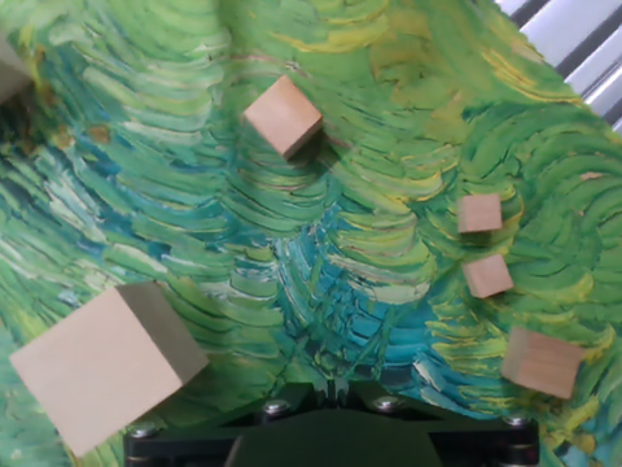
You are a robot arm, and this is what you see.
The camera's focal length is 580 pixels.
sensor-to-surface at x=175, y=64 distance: 13 inches
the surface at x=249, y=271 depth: 13 inches
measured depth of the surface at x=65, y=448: 13 inches
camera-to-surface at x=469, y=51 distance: 13 inches
